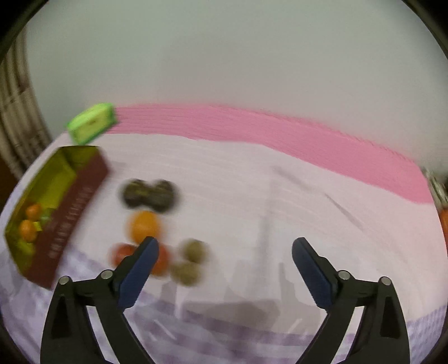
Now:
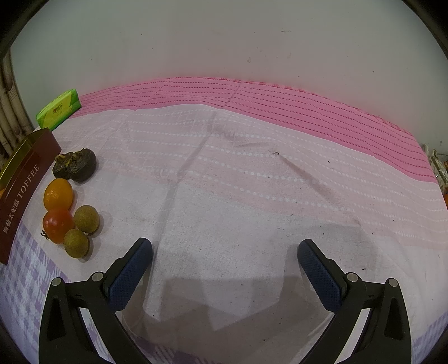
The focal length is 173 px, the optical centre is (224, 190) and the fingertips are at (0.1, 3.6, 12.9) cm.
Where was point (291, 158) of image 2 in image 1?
[333, 197]
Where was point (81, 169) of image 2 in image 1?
[167, 202]
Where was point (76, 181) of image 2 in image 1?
[157, 211]
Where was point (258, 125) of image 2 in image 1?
[307, 166]
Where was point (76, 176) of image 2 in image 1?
[159, 207]
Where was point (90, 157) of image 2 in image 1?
[175, 190]
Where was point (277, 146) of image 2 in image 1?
[325, 187]
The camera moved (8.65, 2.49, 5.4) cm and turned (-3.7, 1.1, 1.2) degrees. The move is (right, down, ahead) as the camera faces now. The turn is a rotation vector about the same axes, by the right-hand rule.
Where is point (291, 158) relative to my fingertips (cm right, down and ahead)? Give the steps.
In image 1: (333, 197)
Lens distortion: too large to triangulate
Depth: about 15.1 cm
Right of the camera: about 6.2 cm
Down from the camera: about -2.9 cm
From the fingertips = (right, down, depth) - fingertips = (6.2, -2.9, 15.1) - (0.1, 3.6, 12.9) = (6.1, -6.5, 2.2) cm
Between the fingers? no
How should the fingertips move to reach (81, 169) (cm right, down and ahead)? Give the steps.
In image 1: (167, 202)
Lens distortion: too large to triangulate
Depth: about 13.7 cm
Right of the camera: about -15.3 cm
Down from the camera: about -2.2 cm
From the fingertips = (right, down, depth) - fingertips = (-15.3, -2.2, 13.7) - (0.1, 3.6, 12.9) = (-15.4, -5.8, 0.8) cm
Between the fingers? no
